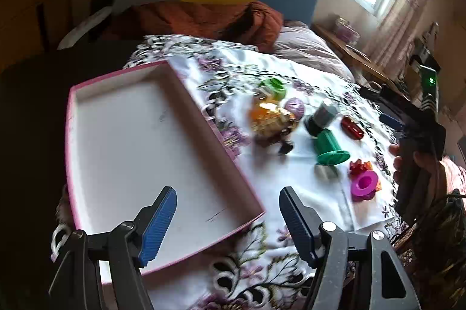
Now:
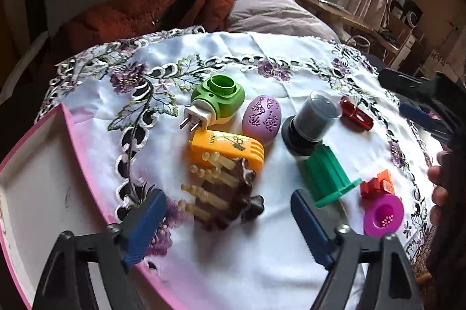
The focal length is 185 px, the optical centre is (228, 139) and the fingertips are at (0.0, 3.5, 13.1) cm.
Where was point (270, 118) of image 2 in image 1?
[300, 108]
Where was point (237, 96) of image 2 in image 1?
[284, 91]
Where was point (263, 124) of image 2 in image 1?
[295, 109]
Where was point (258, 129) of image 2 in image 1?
[293, 111]
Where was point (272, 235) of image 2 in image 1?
[294, 167]
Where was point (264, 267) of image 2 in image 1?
[288, 183]
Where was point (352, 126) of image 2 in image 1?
[349, 134]
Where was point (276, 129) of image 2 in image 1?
[302, 115]
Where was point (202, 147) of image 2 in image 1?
[265, 108]
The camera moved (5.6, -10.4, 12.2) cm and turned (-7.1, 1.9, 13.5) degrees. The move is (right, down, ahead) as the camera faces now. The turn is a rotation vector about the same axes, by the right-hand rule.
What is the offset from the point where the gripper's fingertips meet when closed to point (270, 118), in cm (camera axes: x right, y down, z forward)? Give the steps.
Match in image 1: (300, 108)
Lens distortion: too large to triangulate
Estimated depth ~ 19.9 cm
Right of the camera ~ 4.7 cm
Down from the camera ~ -2.3 cm
From the fingertips = (right, down, depth) - fingertips = (4.7, -2.3, 19.9) - (0.0, 3.5, 13.1) = (4.7, -5.8, 6.8) cm
Between the fingers? no
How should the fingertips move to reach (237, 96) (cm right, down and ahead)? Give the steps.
Match in image 1: (284, 91)
Lens distortion: too large to triangulate
Estimated depth ~ 19.8 cm
Right of the camera ~ 1.1 cm
Down from the camera ~ -4.7 cm
From the fingertips = (right, down, depth) - fingertips = (1.1, -4.7, 19.8) - (0.0, 3.5, 13.1) = (1.1, -8.2, 6.7) cm
Between the fingers? no
